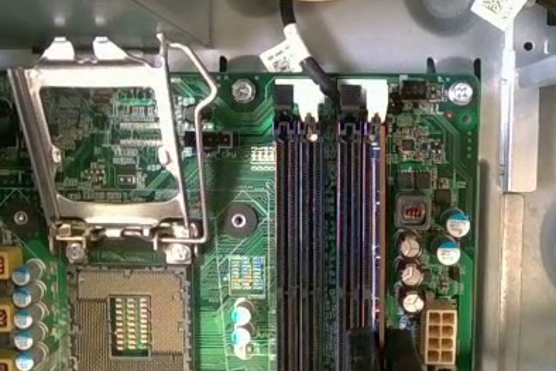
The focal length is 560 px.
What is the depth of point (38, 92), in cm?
16.6
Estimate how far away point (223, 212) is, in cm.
18.9
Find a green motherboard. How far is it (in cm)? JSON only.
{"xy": [38, 351], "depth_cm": 19.0}
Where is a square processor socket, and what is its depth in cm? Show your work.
Pixel: (130, 312)
Opposite edges: (76, 326), (188, 326)
Size in pixels = 188 - 76 = 112 px
Physical size: about 3.8 cm
Depth = focal length * physical size / size in pixels = 560 * 3.8 / 112 = 19.0 cm
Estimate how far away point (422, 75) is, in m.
0.187
